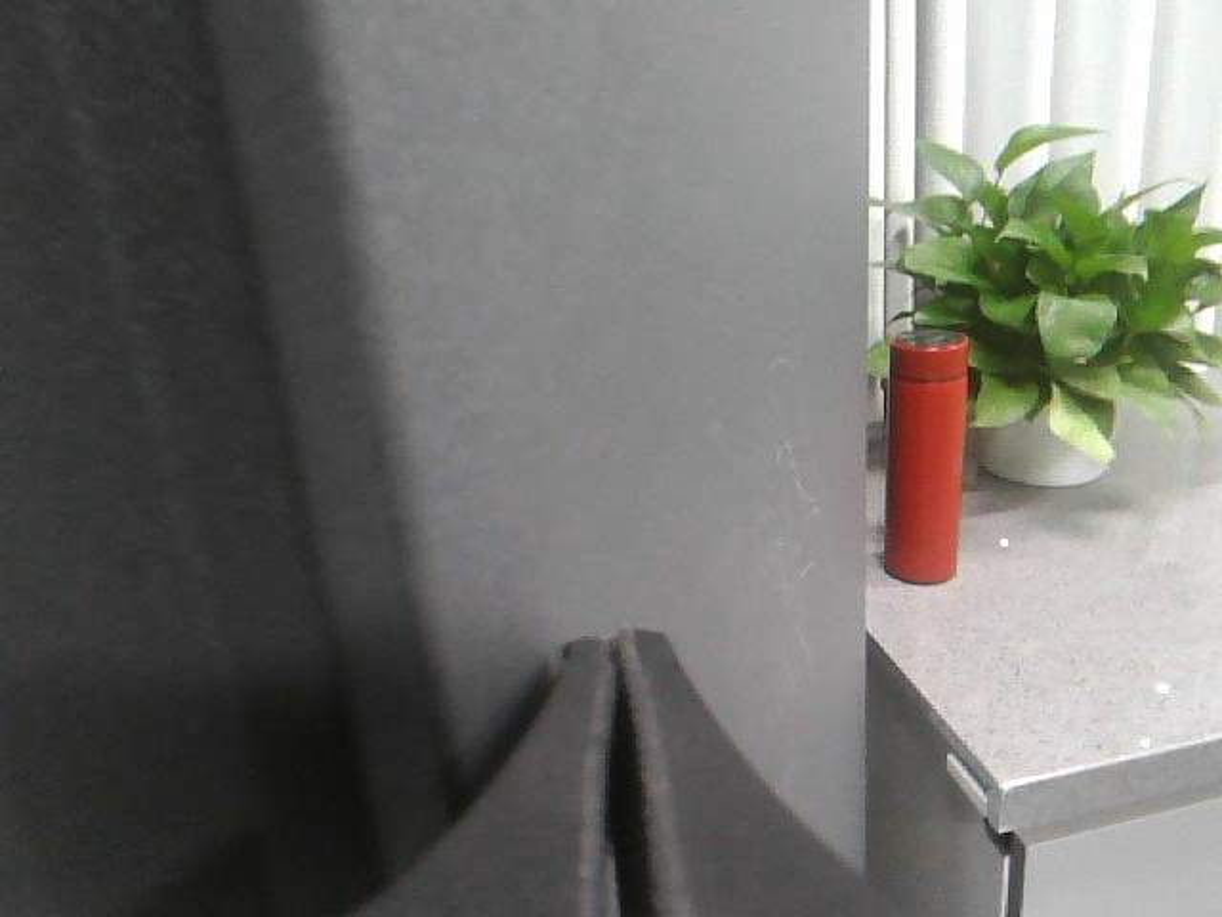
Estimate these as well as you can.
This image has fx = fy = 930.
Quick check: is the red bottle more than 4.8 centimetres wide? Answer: yep
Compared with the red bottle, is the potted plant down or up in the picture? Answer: up
